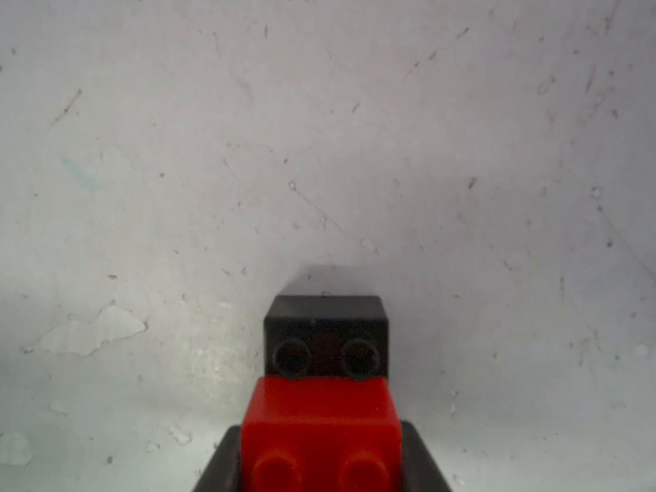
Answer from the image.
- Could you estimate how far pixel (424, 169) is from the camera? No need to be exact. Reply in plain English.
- The depth is 11 cm.
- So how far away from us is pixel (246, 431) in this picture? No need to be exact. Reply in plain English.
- Approximately 8 cm.
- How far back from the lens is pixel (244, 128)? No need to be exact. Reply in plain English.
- Approximately 11 cm.
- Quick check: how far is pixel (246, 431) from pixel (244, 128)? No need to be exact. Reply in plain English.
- I'd say 7 cm.
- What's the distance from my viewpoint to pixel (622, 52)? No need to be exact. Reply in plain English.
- 11 cm.
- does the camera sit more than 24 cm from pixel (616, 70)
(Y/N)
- N
